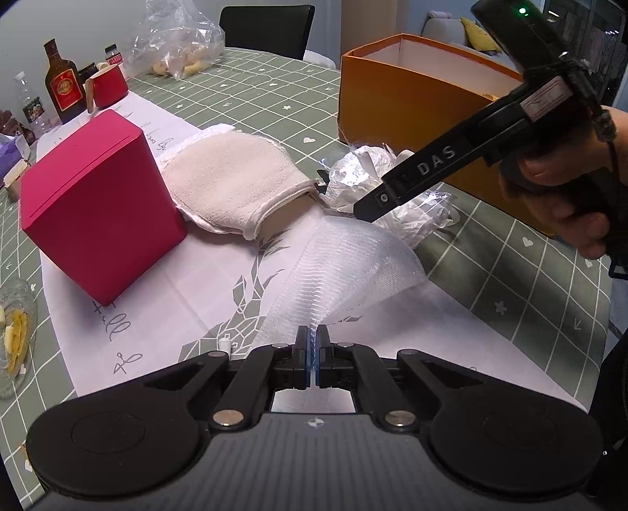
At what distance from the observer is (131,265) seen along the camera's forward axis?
226 mm

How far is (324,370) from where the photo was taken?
9.9 cm

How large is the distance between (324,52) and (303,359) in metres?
1.674

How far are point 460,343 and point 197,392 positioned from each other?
7.94 inches

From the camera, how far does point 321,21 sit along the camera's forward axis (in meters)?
1.126

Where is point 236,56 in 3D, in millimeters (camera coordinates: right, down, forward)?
(-202, -528, 592)

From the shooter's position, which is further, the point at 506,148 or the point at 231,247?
the point at 231,247

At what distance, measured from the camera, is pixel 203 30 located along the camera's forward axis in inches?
18.96

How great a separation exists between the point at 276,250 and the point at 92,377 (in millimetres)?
207

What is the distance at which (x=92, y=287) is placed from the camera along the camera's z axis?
0.200m

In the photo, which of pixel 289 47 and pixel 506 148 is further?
pixel 289 47

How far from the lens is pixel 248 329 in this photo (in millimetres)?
215

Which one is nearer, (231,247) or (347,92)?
(231,247)

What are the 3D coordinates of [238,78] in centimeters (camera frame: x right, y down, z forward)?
(-15.5, -37.1, 49.1)

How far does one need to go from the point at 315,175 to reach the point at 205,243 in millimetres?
139

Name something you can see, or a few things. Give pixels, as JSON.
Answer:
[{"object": "mesh", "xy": [353, 267]}]

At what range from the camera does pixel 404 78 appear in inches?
9.39

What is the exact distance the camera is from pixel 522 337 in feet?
0.663
